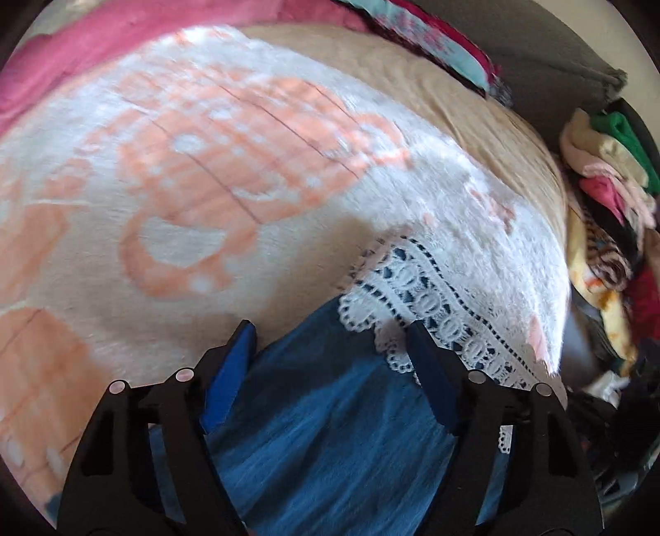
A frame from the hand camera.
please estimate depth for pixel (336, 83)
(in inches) 9.6 in
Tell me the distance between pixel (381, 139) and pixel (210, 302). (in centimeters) 19.2 cm
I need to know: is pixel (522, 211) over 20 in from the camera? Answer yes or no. No
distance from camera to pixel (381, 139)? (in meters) 0.207 m
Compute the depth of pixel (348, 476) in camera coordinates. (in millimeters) 81 mm
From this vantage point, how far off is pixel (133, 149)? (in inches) 5.5 in
